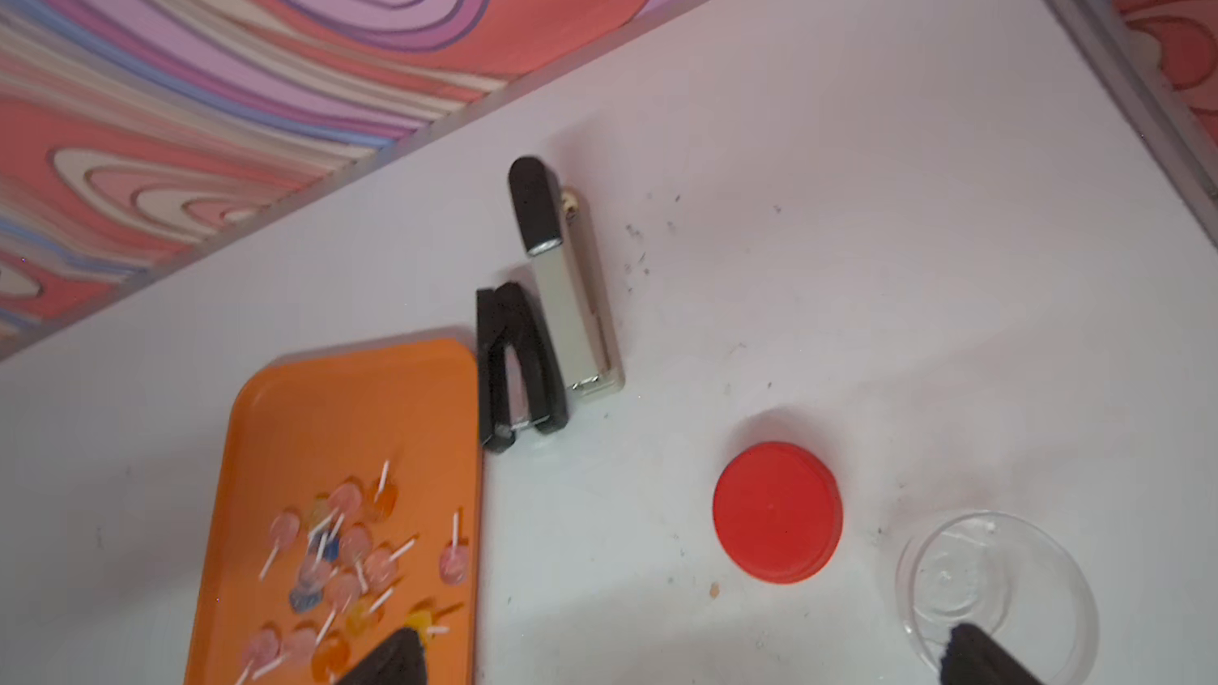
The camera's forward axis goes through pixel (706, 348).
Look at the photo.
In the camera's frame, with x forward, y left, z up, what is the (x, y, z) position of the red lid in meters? (0.296, -0.048, -0.075)
